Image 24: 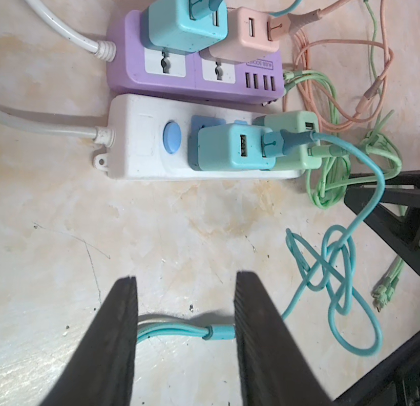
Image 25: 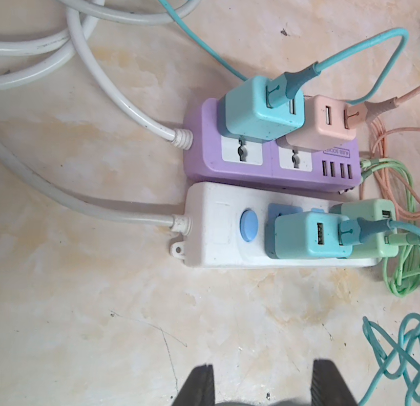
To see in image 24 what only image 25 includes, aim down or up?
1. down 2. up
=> 2
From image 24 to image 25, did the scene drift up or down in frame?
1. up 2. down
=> 2
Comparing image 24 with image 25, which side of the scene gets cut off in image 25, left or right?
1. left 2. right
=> 2
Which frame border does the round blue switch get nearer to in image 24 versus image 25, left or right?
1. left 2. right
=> 1
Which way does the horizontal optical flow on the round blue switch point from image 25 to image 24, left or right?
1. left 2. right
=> 1
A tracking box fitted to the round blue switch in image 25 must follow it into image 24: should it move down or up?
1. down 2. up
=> 2
